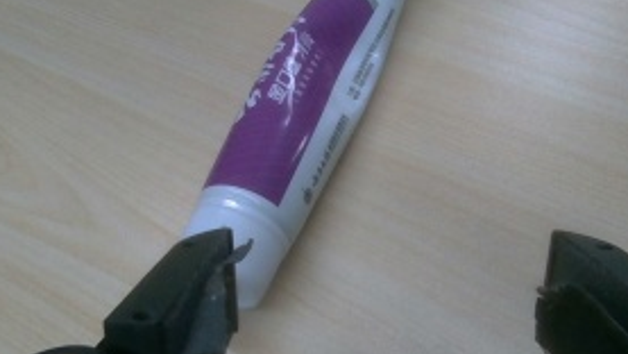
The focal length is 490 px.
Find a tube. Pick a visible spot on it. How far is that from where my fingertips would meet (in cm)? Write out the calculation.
Where the fingertips would meet: pixel (382, 264), depth ≈ 11.2 cm
Tube: pixel (309, 96), depth ≈ 15.7 cm
Ahead = object depth - fingertip depth = 15.7 - 11.2 = 4.5 cm
Right of the fingertips ≈ -2.0 cm
Down from the fingertips ≈ -5.0 cm
Total distance = sqrt(ahead^2 + right^2 + down^2) = sqrt(4.5^2 + (-2.0)^2 + (-5.0)^2) = 7.0 cm
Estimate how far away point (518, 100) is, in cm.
18.6
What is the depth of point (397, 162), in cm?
17.4
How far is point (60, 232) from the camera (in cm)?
16.7
